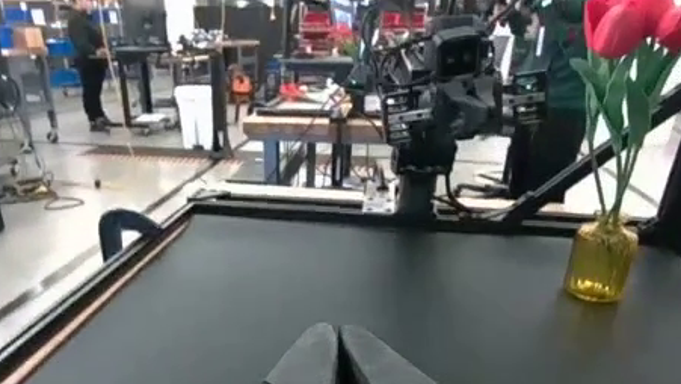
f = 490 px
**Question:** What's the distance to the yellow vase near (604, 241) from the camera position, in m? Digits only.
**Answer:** 0.533

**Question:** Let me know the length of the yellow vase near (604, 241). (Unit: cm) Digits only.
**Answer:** 9.8

